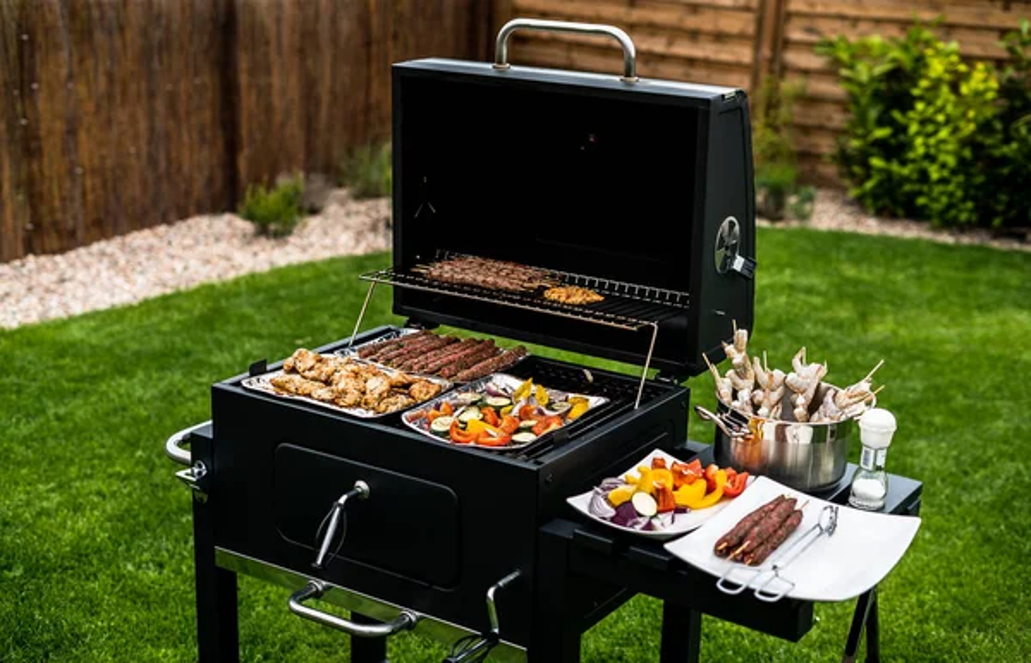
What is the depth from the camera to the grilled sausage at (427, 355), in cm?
321.9
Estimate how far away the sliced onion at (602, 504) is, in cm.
253.1
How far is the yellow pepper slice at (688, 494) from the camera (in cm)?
256.8
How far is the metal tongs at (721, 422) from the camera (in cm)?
273.6
